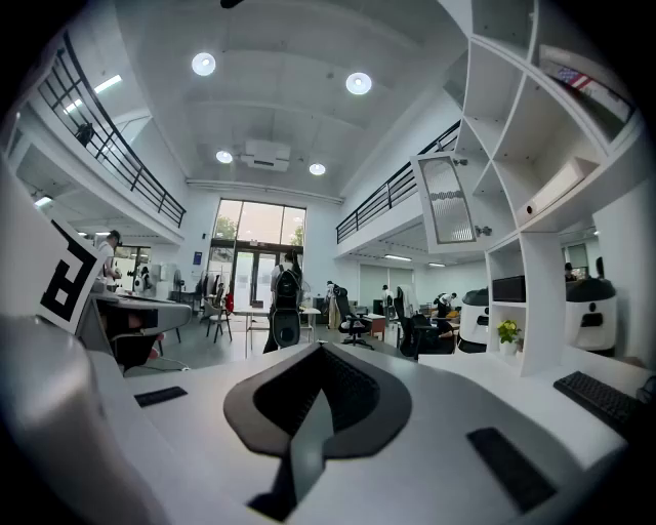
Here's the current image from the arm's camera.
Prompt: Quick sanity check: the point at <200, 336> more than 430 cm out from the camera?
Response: No.

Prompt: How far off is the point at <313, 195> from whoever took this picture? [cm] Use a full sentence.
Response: By my estimate, the point at <313, 195> is 582 cm from the camera.

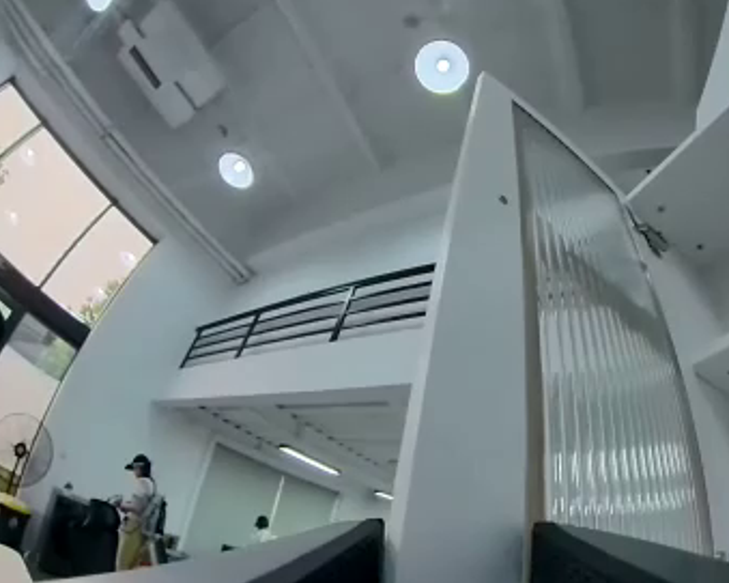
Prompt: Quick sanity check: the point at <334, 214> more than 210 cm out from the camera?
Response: Yes.

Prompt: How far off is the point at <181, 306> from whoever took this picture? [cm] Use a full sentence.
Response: By my estimate, the point at <181, 306> is 501 cm from the camera.

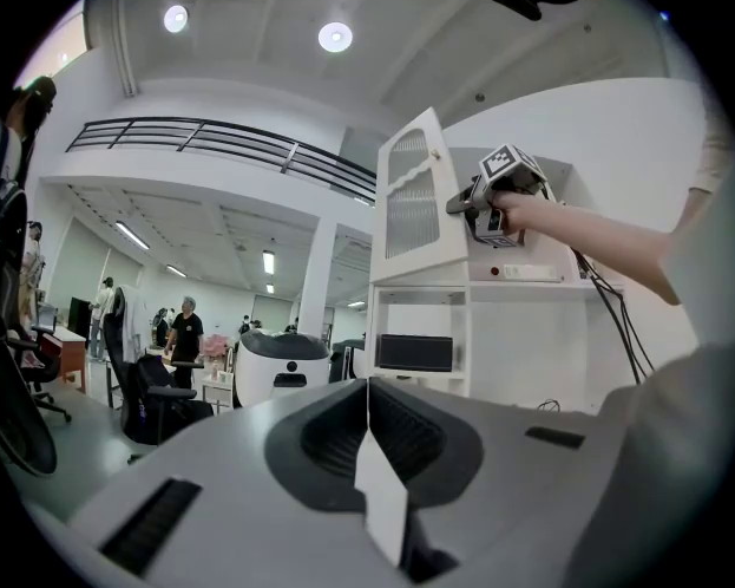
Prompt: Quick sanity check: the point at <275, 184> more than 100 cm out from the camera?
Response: Yes.

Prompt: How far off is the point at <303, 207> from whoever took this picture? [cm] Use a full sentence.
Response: By my estimate, the point at <303, 207> is 185 cm from the camera.

